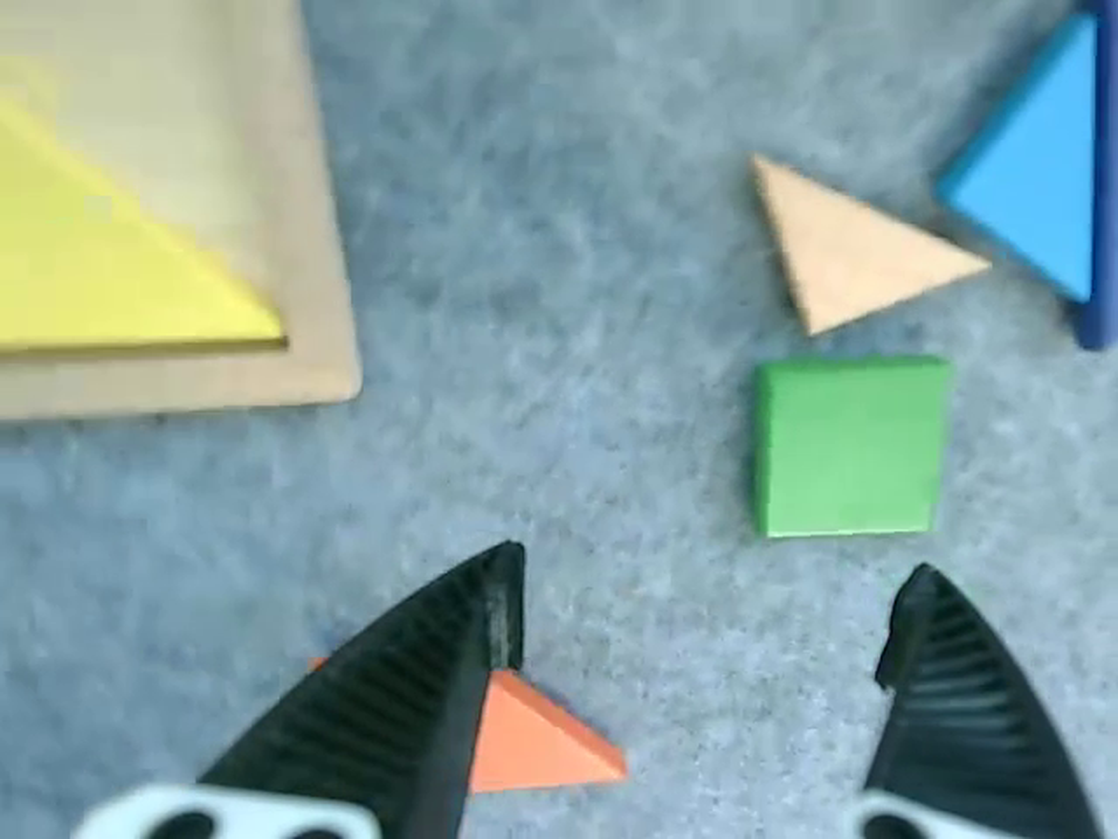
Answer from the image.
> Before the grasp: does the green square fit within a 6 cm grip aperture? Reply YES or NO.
YES.
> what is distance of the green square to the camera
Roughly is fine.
15 cm.
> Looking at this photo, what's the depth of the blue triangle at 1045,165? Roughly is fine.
13 cm.
